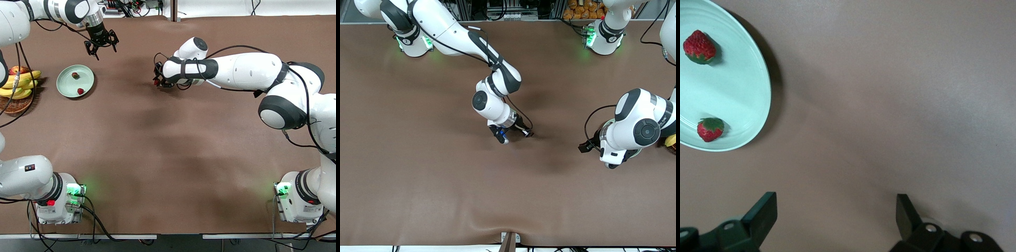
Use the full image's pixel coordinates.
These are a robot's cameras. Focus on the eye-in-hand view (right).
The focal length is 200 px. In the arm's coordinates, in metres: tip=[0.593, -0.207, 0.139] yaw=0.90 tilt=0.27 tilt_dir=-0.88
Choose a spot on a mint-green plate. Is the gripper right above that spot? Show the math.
Mint-green plate: at (743, 78)
Where the gripper would land: (848, 137)
Error right in the image ≈ -0.140 m
Error up in the image ≈ 0.087 m
Image right, in the arm's axes = (cos(yaw), sin(yaw)) = (cos(0.90), sin(0.90)) = (0.622, 0.783)
Image up, in the arm's axes = (-sin(yaw), cos(yaw)) = (-0.783, 0.622)
Move = error right × image right + error up × image up = -0.140 × (0.622, 0.783) + 0.087 × (-0.783, 0.622) = (-0.155, -0.056) m
Goal = tip + move = (0.593, -0.207) + (-0.155, -0.056) = (0.438, -0.263) m
Length of the move = √((-0.155)² + (-0.056)²) = 0.165 m
Lined up (within 0.02 m)? 0.165 ≥ 0.02, so no
